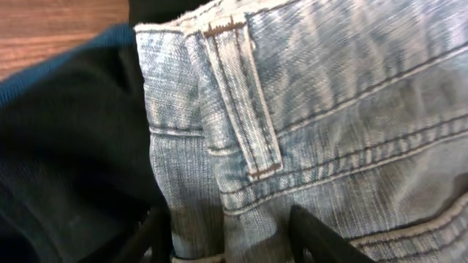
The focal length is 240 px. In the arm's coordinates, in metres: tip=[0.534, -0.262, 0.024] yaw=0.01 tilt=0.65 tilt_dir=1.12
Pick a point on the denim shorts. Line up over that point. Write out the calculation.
Denim shorts: at (330, 109)
Spot straight below the gripper: (231, 217)
Error right in the image ≈ 0.033 m
Error up in the image ≈ 0.043 m
Image right, in the arm's axes = (cos(yaw), sin(yaw)) = (cos(0.01), sin(0.01)) = (1.000, 0.010)
Image up, in the arm's axes = (-sin(yaw), cos(yaw)) = (-0.010, 1.000)
Move = error right × image right + error up × image up = 0.033 × (1.000, 0.010) + 0.043 × (-0.010, 1.000) = (0.033, 0.043) m
New position = tip + move = (0.534, -0.262) + (0.033, 0.043) = (0.567, -0.219) m
Distance to move = √(0.033² + 0.043²) = 0.054 m
Already lined up (within 0.02 m)? 0.054 ≥ 0.02, so no
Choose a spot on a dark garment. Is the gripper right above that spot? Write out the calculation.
Dark garment: at (73, 146)
Spot straight below the gripper: (231, 217)
Error right in the image ≈ -0.062 m
Error up in the image ≈ 0.028 m
Image right, in the arm's axes = (cos(yaw), sin(yaw)) = (cos(0.01), sin(0.01)) = (1.000, 0.010)
Image up, in the arm's axes = (-sin(yaw), cos(yaw)) = (-0.010, 1.000)
Move = error right × image right + error up × image up = -0.062 × (1.000, 0.010) + 0.028 × (-0.010, 1.000) = (-0.062, 0.027) m
New position = tip + move = (0.534, -0.262) + (-0.062, 0.027) = (0.472, -0.235) m
Distance to move = √((-0.062)² + 0.027²) = 0.068 m
Lined up (within 0.02 m)? 0.068 ≥ 0.02, so no
